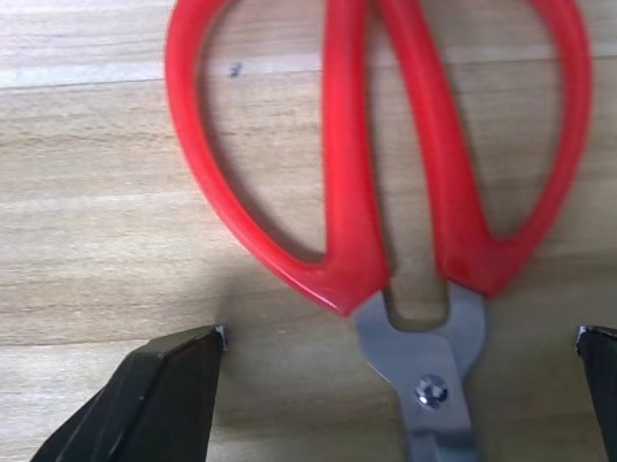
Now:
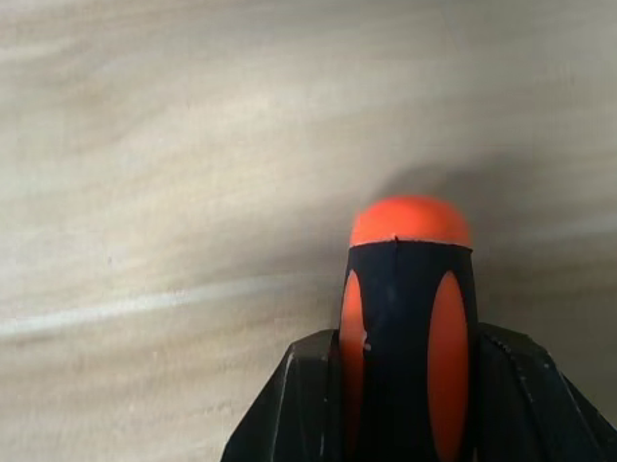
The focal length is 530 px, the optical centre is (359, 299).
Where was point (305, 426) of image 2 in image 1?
on the gripper
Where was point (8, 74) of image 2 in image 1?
out of view
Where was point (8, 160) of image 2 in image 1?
out of view
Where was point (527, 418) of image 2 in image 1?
on the gripper
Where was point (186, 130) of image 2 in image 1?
out of view
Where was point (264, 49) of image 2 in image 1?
out of view
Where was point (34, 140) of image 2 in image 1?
out of view
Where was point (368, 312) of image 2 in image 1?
moved
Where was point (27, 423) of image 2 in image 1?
out of view
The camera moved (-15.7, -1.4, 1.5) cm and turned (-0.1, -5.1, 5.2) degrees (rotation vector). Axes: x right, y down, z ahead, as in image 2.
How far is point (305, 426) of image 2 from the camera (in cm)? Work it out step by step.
Same point in image 1: it moves with the camera, so can't triangulate
Depth ≈ 7.2 cm
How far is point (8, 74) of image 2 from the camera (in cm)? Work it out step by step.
Same point in image 1: out of view, so can't triangulate
Depth ≈ 13.1 cm
